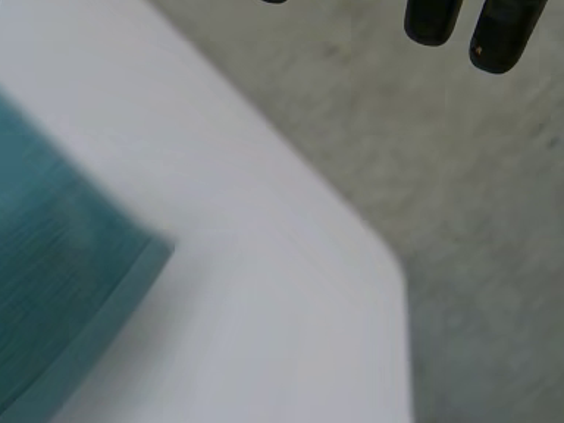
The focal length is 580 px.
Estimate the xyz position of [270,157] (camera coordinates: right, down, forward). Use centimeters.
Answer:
(-1.2, -5.8, 62.1)

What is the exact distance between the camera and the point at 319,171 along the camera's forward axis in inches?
26.46

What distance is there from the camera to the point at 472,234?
67.5cm

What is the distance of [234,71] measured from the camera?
2.101 feet

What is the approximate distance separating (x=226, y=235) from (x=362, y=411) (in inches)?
6.50

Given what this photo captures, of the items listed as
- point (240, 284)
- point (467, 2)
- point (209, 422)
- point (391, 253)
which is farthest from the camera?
point (391, 253)

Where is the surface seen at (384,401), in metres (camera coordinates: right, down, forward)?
(0.077, 0.145, 0.447)

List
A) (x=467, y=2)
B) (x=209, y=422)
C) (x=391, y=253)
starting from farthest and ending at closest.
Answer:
(x=391, y=253) > (x=467, y=2) > (x=209, y=422)

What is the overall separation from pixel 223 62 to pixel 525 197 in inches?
14.31

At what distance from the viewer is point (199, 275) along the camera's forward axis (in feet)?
1.267

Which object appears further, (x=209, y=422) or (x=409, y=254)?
(x=409, y=254)

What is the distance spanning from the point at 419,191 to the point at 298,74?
19.0cm

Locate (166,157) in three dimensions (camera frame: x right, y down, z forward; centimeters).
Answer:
(-10.0, -4.7, 49.8)

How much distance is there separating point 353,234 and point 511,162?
186 millimetres

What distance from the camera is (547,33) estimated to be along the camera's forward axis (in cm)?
57.7

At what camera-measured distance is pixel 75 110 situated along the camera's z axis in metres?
0.460

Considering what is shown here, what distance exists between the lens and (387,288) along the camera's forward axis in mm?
604

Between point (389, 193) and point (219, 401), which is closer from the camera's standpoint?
point (219, 401)

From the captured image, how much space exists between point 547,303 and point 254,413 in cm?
49.3

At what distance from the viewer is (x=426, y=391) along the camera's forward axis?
0.775 meters

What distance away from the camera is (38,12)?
1.608ft

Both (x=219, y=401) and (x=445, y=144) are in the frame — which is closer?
(x=219, y=401)

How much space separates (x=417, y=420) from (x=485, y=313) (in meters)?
0.192
